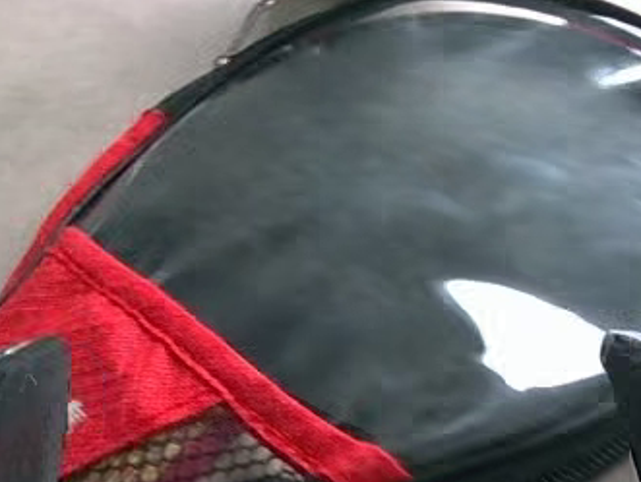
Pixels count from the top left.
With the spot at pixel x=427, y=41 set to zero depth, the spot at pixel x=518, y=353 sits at -81 millimetres.
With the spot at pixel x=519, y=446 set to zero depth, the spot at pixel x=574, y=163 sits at 52 millimetres.
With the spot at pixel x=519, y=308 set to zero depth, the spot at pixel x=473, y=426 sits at -21 millimetres.
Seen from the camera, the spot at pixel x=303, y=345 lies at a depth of 157 millimetres.
